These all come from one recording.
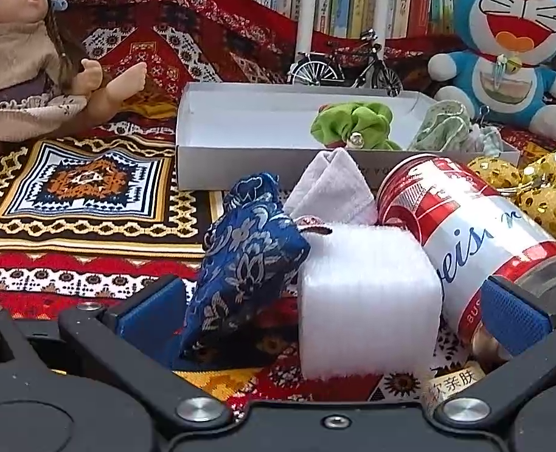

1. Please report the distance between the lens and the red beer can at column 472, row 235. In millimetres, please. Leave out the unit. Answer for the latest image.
190
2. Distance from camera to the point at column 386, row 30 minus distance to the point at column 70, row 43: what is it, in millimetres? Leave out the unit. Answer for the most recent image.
227
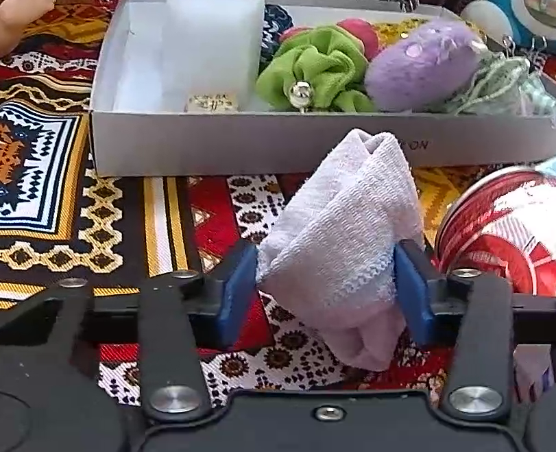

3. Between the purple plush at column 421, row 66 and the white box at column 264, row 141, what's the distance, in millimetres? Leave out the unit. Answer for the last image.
90
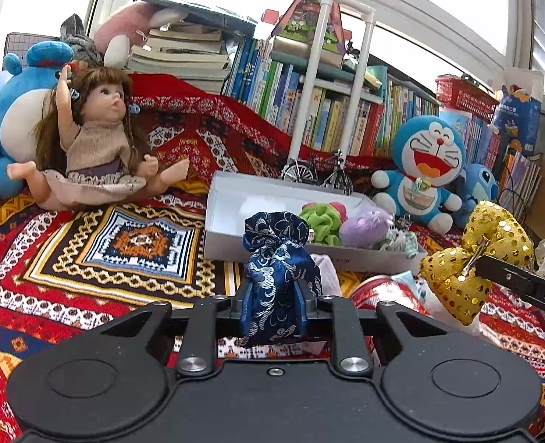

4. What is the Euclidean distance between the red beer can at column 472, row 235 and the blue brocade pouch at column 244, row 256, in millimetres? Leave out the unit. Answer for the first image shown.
100
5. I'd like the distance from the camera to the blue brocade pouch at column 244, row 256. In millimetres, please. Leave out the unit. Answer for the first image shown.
180
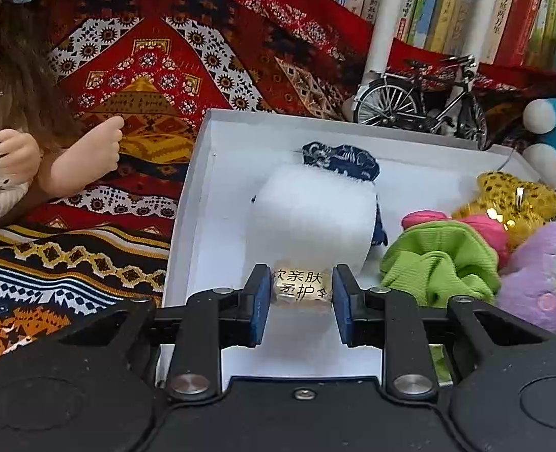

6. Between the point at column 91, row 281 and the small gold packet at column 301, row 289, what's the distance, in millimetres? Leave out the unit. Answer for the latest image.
113
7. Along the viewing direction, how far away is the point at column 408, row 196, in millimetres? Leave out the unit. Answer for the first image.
233
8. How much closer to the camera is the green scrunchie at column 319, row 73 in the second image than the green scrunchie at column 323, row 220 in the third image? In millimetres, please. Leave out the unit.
65
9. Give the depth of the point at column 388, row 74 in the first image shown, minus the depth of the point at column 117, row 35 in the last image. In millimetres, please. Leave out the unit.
314
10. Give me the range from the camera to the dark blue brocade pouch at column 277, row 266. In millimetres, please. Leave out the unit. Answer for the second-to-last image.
149
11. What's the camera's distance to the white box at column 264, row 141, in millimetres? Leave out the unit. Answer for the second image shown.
236
